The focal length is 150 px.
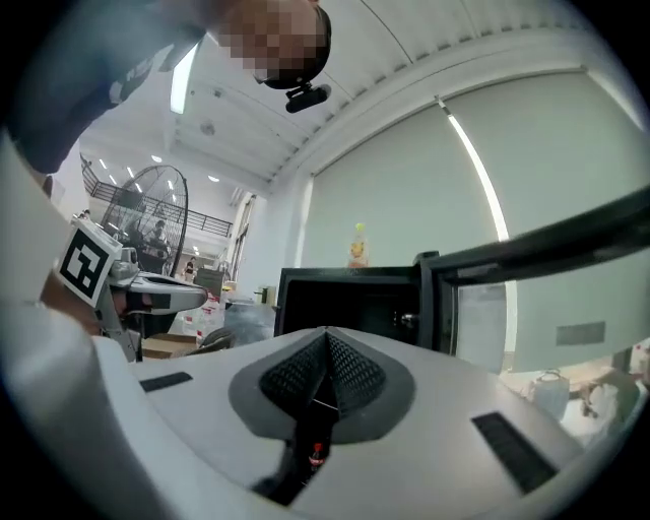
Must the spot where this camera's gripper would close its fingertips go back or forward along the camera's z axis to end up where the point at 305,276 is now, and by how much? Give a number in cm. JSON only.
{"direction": "forward", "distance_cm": 27.8}

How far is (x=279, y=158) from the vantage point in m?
2.185

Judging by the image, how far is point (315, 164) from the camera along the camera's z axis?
1.907 metres

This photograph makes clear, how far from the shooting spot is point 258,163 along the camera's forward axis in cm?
224.7

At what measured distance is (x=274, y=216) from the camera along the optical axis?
2.217 meters

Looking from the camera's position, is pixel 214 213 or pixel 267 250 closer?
pixel 267 250

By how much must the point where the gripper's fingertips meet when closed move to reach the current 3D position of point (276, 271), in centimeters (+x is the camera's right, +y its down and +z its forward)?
(-62.5, 12.7, 168.8)

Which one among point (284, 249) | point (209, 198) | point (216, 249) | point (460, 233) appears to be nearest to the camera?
point (460, 233)

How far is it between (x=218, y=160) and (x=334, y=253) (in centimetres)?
261.3

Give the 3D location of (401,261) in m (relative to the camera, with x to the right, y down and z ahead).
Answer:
(0.482, 0.030, 0.948)

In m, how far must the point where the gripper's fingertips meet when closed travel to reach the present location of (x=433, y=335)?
0.176

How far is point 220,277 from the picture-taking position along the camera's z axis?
234.6 centimetres

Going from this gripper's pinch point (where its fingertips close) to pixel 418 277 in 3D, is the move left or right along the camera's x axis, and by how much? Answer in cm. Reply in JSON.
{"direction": "right", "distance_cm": 16.5}

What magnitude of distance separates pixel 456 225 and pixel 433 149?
647 mm

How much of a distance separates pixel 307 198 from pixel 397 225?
1376 mm

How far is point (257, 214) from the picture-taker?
2.940 m

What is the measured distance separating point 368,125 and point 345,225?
3.728ft

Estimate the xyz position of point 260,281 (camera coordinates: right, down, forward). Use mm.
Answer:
(-999, 365, 2108)

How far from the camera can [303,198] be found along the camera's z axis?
195.0 centimetres

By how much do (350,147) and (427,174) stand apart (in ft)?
3.400

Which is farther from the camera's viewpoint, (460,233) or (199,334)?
(199,334)

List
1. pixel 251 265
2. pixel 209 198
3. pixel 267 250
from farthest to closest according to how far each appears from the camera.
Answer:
pixel 209 198 > pixel 251 265 > pixel 267 250

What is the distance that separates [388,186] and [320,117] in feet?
4.392

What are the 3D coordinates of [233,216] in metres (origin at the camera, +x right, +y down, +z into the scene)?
(-4.213, -1.773, 5.961)

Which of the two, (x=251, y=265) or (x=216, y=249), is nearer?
(x=251, y=265)

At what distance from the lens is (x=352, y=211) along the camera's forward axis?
1.361m

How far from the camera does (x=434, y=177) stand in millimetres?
860
